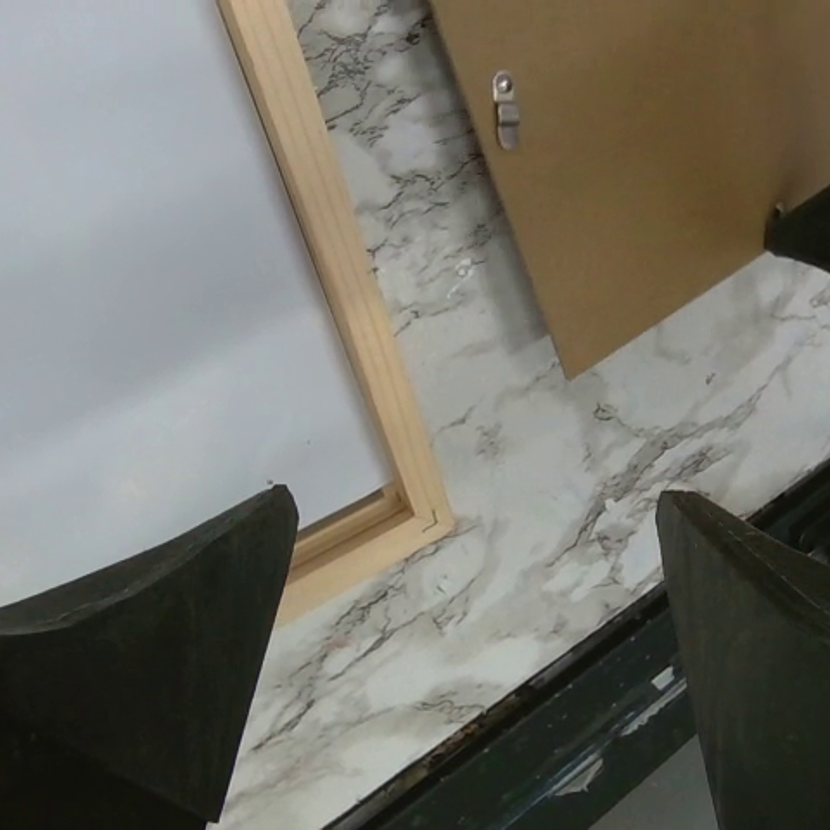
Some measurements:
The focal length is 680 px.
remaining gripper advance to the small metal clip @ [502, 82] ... 15.3 centimetres
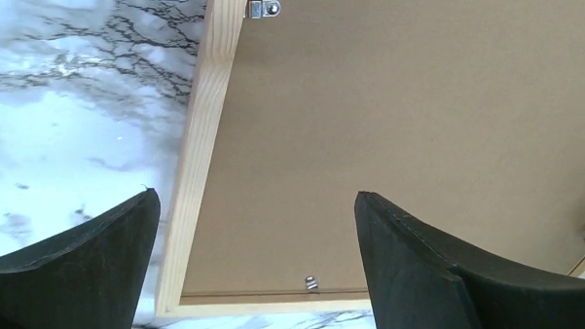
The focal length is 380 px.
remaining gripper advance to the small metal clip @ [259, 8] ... 8.8 centimetres
